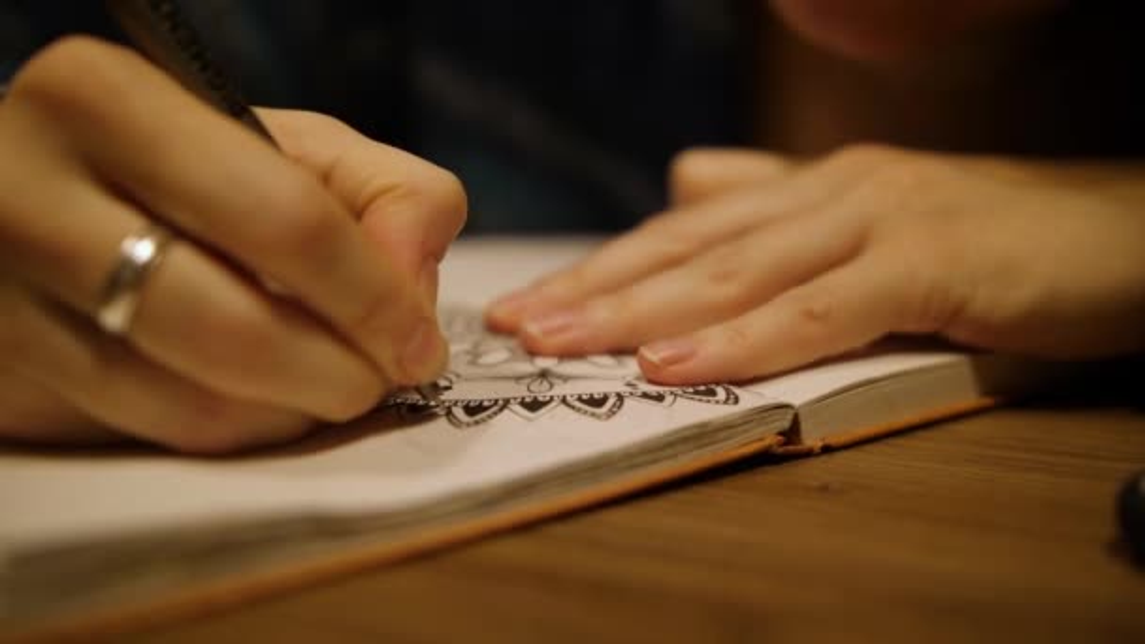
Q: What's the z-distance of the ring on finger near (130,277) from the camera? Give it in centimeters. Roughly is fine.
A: around 20 cm
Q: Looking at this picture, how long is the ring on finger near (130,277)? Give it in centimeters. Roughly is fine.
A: around 2 cm
